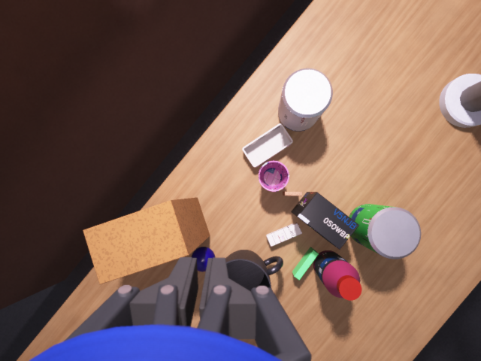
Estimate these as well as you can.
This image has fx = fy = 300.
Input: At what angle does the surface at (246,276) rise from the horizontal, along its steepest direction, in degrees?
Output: 0
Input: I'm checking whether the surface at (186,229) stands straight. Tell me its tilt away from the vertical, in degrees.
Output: 0
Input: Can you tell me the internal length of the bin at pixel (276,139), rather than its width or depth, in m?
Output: 0.08
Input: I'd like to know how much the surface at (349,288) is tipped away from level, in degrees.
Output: 0
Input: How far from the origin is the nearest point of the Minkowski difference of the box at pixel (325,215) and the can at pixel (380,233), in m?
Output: 0.01
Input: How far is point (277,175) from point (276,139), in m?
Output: 0.07
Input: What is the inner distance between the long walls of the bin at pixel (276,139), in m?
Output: 0.04
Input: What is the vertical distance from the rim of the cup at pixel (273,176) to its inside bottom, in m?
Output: 0.06
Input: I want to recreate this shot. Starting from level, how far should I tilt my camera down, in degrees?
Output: 86
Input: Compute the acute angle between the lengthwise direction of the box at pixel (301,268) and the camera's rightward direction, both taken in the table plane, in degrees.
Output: 54
